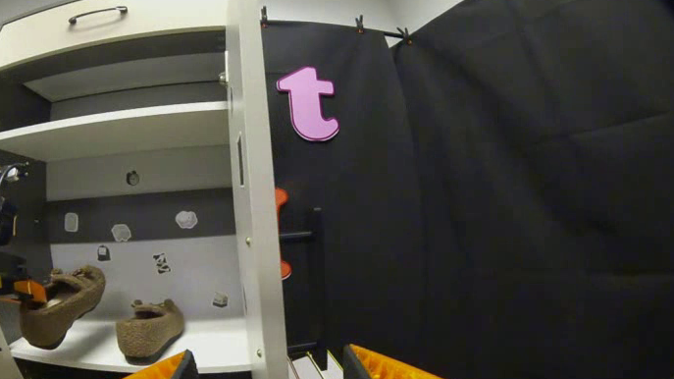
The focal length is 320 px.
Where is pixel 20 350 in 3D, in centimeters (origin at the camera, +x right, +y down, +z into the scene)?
(-58.5, 35.8, 28.4)

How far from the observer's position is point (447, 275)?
102.3 cm

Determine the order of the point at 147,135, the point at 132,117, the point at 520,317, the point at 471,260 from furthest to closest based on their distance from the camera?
the point at 471,260
the point at 520,317
the point at 147,135
the point at 132,117

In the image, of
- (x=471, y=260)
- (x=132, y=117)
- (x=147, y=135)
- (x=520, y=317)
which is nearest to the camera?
(x=132, y=117)

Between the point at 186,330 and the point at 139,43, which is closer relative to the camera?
the point at 139,43

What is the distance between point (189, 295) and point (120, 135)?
1.525ft

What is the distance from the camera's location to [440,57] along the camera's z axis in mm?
1068

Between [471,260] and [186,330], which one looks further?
[471,260]

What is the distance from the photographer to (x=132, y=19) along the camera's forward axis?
0.413m

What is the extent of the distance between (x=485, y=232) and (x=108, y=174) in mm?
1095

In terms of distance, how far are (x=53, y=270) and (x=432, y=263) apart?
3.963ft

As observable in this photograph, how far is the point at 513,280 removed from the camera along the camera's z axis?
2.617 ft

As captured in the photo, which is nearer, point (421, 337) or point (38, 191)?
point (38, 191)

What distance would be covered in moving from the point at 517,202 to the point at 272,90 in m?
0.852

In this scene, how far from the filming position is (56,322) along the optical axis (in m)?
0.284

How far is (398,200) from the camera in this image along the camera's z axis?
3.445ft

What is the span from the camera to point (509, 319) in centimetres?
77.7

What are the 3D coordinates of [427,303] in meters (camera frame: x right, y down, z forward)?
(0.358, 0.469, 1.075)

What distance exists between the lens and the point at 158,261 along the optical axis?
0.650m

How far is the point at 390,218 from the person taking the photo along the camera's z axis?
1.026 meters

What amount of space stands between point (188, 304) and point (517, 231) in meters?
0.932

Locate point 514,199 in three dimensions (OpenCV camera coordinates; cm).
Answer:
(53.5, 2.6, 82.9)

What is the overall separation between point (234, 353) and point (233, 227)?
14.04 inches
